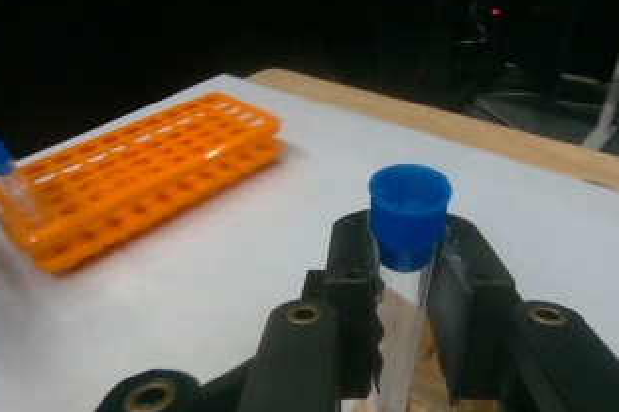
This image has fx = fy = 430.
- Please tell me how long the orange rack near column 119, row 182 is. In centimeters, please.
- 23.6 centimeters.
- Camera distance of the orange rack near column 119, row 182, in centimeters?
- 35.9 centimeters.
